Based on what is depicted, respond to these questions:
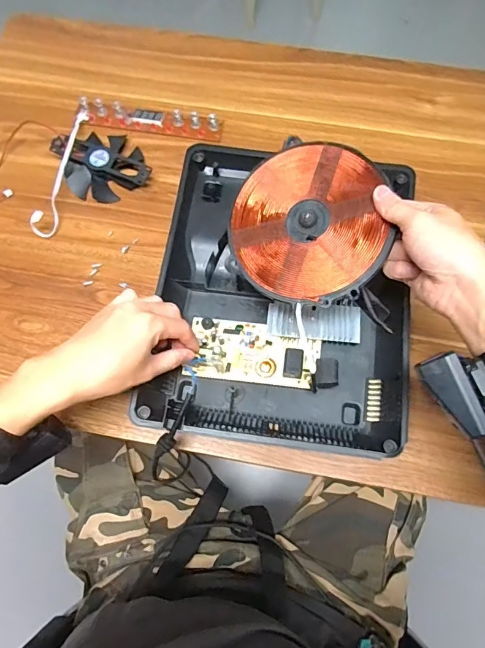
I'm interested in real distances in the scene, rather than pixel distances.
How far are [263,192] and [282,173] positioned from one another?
0.027 meters

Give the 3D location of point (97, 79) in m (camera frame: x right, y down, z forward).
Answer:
(-0.216, -0.362, 0.664)

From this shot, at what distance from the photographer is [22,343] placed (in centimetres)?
50.9

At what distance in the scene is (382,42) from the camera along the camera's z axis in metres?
1.873

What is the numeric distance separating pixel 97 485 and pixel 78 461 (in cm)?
4.6

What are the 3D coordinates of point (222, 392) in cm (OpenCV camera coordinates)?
(-2.2, 7.5, 45.9)

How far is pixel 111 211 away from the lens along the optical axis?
0.571m

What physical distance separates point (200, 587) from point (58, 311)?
1.292 ft

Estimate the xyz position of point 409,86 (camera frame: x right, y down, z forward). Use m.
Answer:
(0.243, -0.344, 0.641)

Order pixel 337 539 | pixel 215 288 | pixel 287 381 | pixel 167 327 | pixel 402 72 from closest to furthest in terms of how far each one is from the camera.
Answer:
pixel 167 327
pixel 287 381
pixel 215 288
pixel 337 539
pixel 402 72

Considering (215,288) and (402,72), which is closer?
(215,288)

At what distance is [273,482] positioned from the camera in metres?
1.095

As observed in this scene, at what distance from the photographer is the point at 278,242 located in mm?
421

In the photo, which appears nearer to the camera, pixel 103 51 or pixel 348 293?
pixel 348 293

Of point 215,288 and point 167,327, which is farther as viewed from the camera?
point 215,288

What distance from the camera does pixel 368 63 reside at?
655mm

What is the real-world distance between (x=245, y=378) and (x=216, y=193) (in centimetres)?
23.8

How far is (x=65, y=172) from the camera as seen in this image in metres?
0.580

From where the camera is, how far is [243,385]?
0.460 meters

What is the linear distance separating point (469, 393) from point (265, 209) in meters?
0.250

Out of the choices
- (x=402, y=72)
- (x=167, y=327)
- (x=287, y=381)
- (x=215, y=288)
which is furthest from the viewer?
(x=402, y=72)

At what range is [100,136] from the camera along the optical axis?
2.007ft

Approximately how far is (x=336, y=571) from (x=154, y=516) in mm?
261
